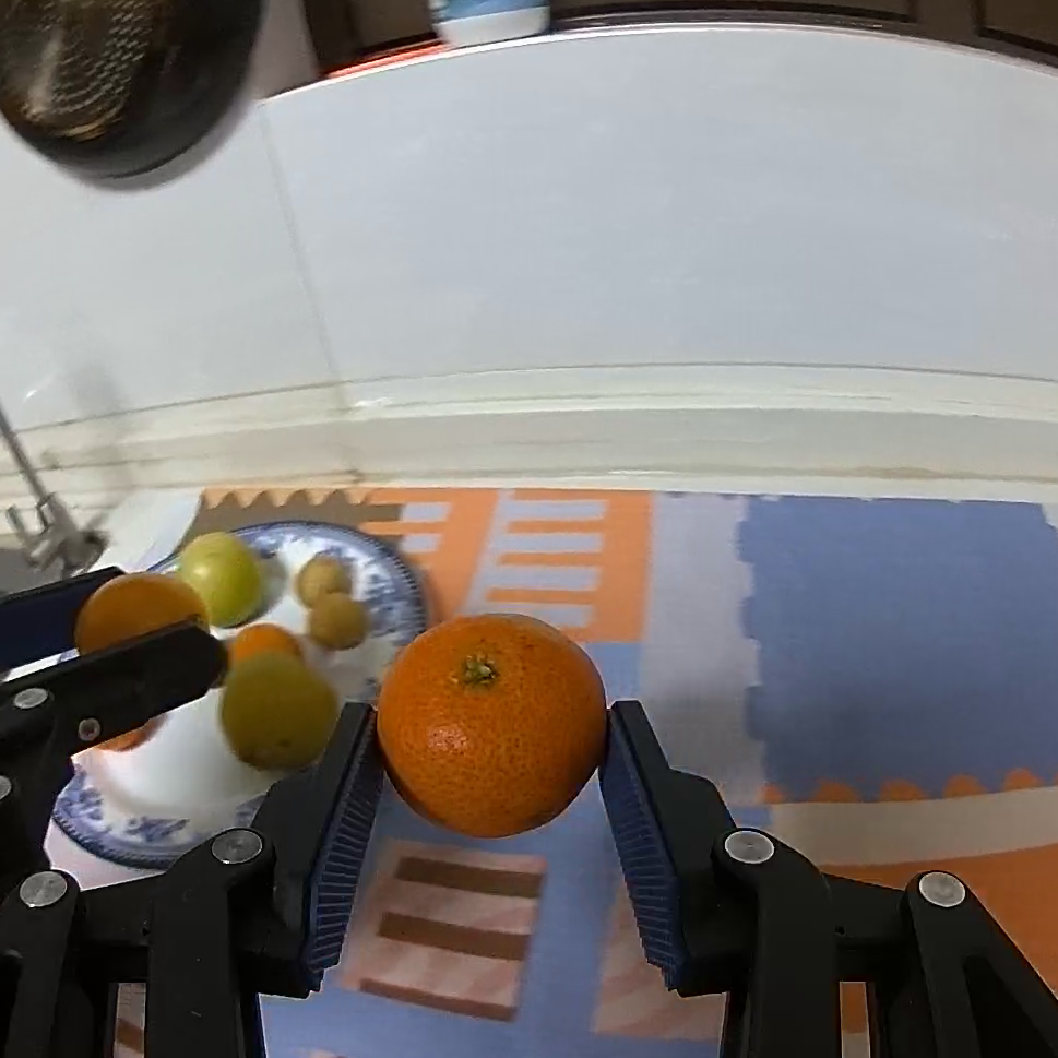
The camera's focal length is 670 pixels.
Input: A guess about which side of the yellow fruit at <276, 711> the larger orange at <489, 711> is on turned out incorrect. Which side was guessed, right or left?
Output: Left.
Input: If a ripple spread out evenly in all directions from the camera, which object would it pass first, the larger orange at <489, 711> or the yellow fruit at <276, 711>?
Output: The larger orange.
Input: A robot reported the larger orange at <489, 711> as the less distant object compared with the yellow fruit at <276, 711>. Was that report accurate?
Output: Yes.
Input: One statement says the yellow fruit at <276, 711> is right of the image centre; another says it is left. Which should be accepted, the second or the first?
Output: The second.
